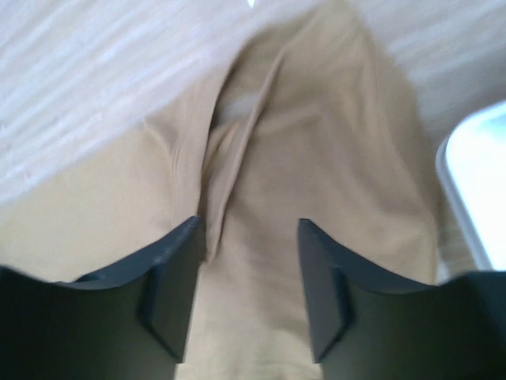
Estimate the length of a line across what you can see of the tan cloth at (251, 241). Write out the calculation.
Real size: about 19.8 cm
Edges: (162, 110), (306, 320)
Size in pixels = sqrt((306 - 162)^2 + (320 - 110)^2) = 255 px
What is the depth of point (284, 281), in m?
0.228
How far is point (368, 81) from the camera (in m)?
0.193
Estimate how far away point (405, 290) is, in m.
0.065
